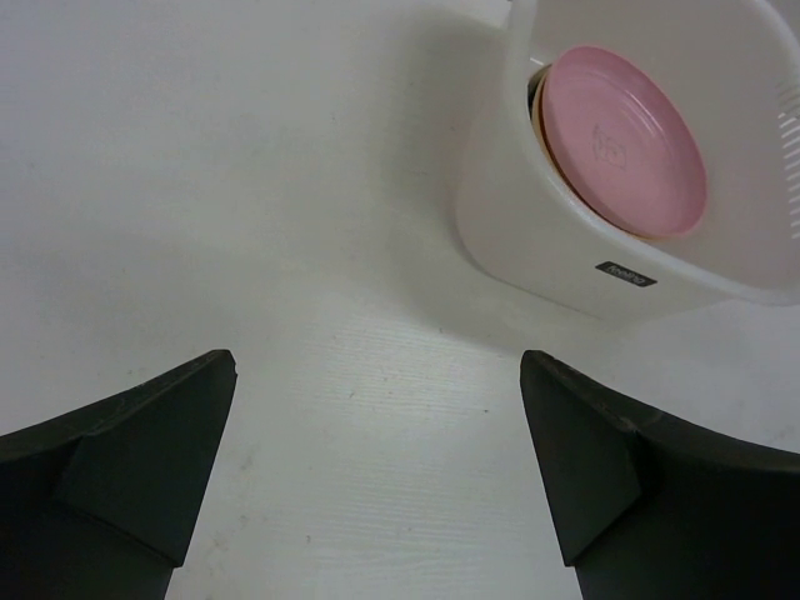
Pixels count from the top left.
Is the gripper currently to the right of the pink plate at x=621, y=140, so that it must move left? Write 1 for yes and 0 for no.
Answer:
0
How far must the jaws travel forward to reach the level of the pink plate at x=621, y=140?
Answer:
13.4in ahead.
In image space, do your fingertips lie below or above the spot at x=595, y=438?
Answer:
In the photo, the fingertips are above the spot at x=595, y=438.
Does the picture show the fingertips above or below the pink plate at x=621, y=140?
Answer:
The fingertips appear below the pink plate at x=621, y=140 in the picture.
